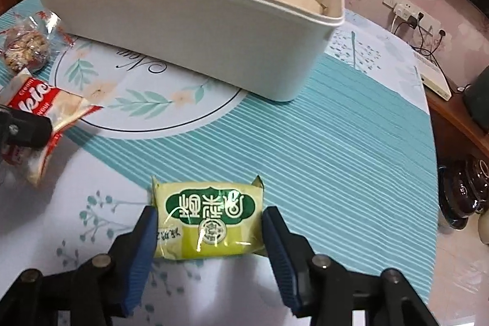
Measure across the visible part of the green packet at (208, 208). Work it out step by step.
True size ≈ 3.7 cm
Edges: (208, 182), (208, 257)
Size in pixels = 257 - 182 = 75 px
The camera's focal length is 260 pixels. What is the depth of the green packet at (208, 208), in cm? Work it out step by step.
Distance = focal length × true size / size in pixels = 260 × 3.7 / 75 = 12.8 cm
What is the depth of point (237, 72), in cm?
18.8
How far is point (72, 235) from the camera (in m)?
0.13
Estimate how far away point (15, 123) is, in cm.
9.2
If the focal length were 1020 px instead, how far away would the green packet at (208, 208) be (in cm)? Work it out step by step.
Distance = focal length × true size / size in pixels = 1020 × 3.7 / 75 = 50.3 cm
